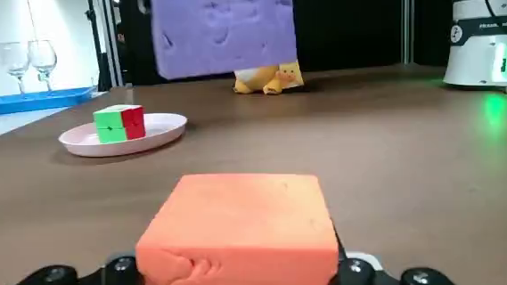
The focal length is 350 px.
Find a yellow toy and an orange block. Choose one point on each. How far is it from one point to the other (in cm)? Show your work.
Yellow toy: at (272, 80), depth: about 86.4 cm
Orange block: at (236, 250), depth: about 9.6 cm
Difference across the image: about 12.9 cm
Depth difference = 86.4 - 9.6 = 76.8 cm
Distance = sqrt(difference across the image^2 + depth difference^2) = sqrt(12.9^2 + 76.8^2) = 77.9 cm
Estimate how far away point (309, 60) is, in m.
1.376
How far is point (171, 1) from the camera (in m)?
0.240
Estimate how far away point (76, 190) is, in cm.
35.5
